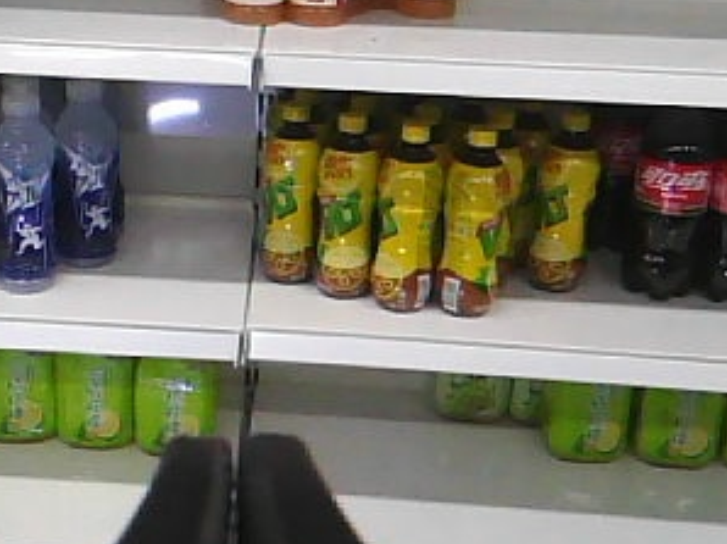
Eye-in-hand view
In this image, the depth of the point at (20,57) is roughly 1.1m.
From the lens, the point at (325,196) is about 1.3m away.
As for the point at (286,328) and the point at (420,413), the farther away is the point at (420,413).
In the depth comparison of the point at (42,415) and the point at (479,152), the closer one is the point at (479,152).
The photo places the point at (576,93) at a depth of 1.1m.
Going straight from the point at (420,413) to the point at (286,328) covers 0.4m.
